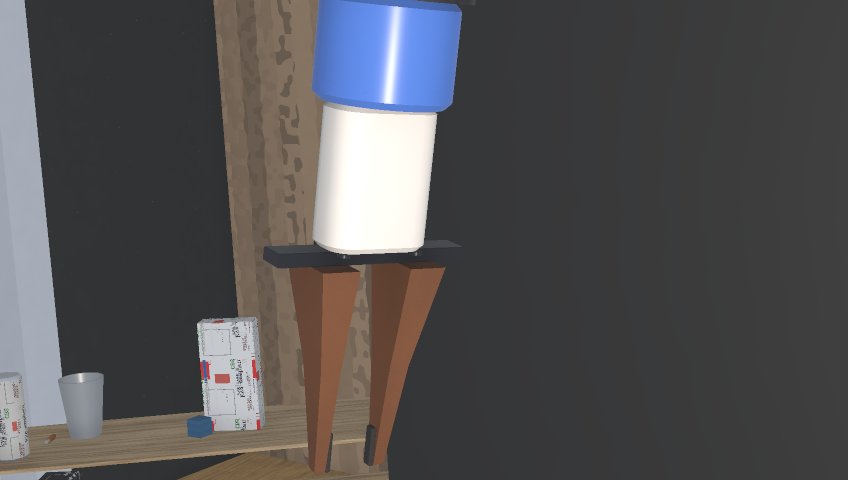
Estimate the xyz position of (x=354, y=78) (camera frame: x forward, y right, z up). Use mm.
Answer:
(456, -26, 61)

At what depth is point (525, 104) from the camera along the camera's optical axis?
0.581 meters

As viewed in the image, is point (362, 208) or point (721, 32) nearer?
point (362, 208)

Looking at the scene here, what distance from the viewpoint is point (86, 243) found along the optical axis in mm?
3607

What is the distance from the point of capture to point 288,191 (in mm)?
3876

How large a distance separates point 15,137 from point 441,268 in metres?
2.865

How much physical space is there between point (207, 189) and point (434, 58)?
3592mm

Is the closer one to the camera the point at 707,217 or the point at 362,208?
the point at 362,208

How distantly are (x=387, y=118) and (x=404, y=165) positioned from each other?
0.84 inches

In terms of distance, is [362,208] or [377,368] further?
[377,368]

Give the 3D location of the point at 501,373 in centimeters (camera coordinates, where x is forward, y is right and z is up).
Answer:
(61.0, 3.9, -6.8)

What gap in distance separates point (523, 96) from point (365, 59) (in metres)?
0.146

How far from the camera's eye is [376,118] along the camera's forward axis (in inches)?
18.43

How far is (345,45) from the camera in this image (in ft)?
1.494

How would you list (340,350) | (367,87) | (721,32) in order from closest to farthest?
(367,87) → (340,350) → (721,32)

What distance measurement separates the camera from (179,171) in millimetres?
3879

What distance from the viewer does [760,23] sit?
1.699 ft

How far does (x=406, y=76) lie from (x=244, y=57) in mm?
3546

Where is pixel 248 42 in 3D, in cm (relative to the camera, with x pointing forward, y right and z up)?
(389.1, -57.0, 64.2)

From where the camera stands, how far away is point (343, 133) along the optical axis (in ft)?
1.534

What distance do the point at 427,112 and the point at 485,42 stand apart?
0.119m

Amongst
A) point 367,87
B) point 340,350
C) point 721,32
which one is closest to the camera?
point 367,87

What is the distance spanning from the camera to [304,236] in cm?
386.1
